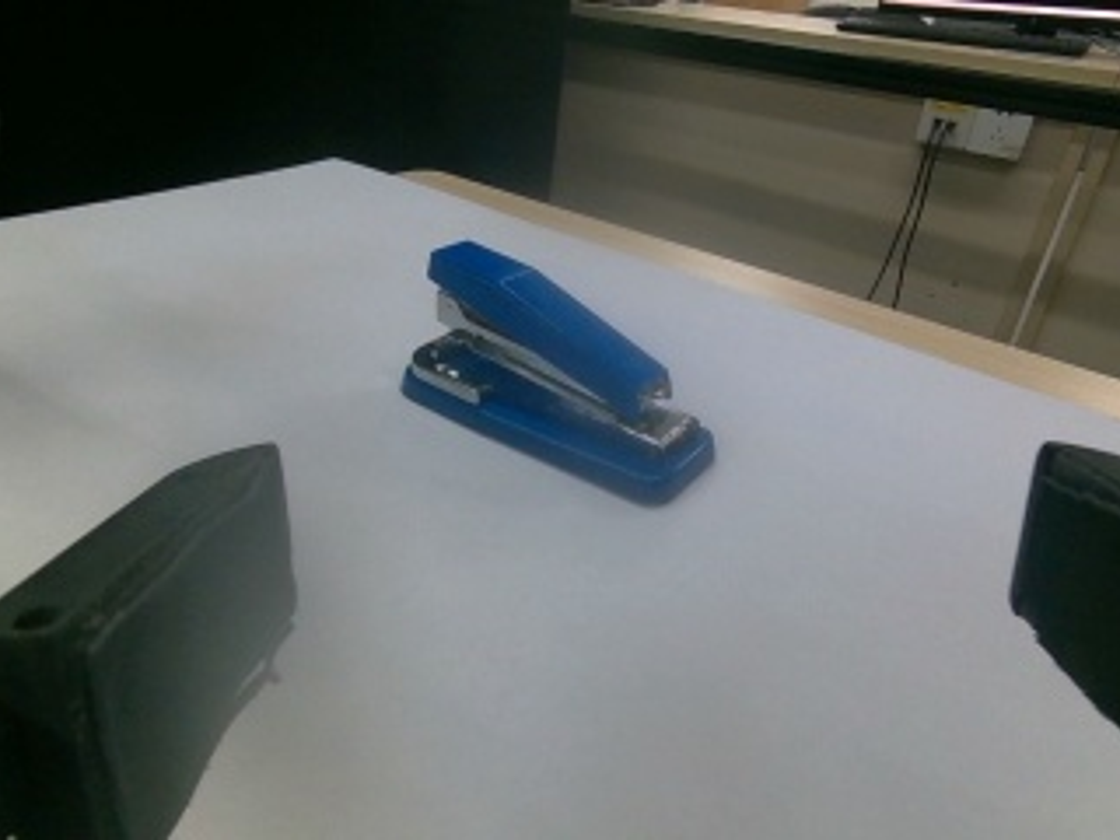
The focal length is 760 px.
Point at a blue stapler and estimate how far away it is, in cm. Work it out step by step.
Position in the image: (530, 376)
Edges: (443, 322), (712, 441)
Span in pixels = sqrt((712 - 443)^2 + (441 - 322)^2) = 294 px
Physical span ≈ 12.5 cm
Distance from the camera = focal length * physical span / span in pixels = 760 * 12.5 / 294 = 32.3 cm
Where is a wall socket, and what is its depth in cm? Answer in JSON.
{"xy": [988, 131], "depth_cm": 126.1}
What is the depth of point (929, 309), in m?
1.447
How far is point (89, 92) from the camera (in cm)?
77.1
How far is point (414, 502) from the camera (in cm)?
26.8
